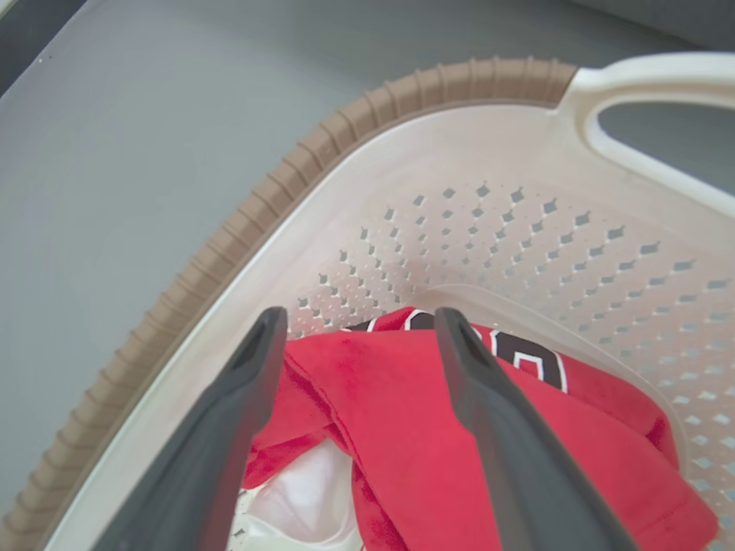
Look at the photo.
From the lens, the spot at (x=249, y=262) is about 11 centimetres away.
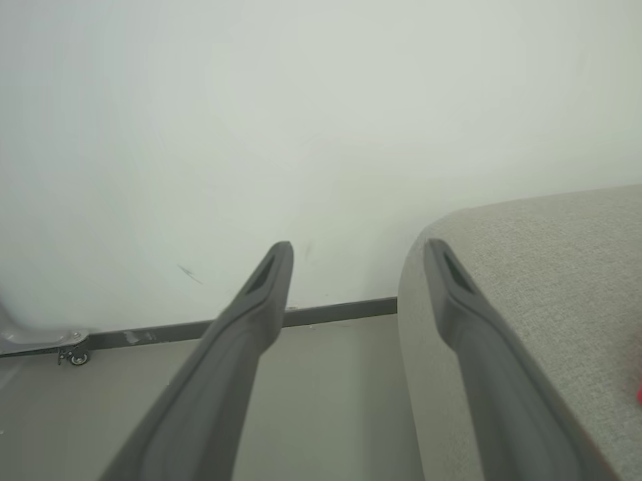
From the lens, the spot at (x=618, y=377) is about 17 centimetres away.
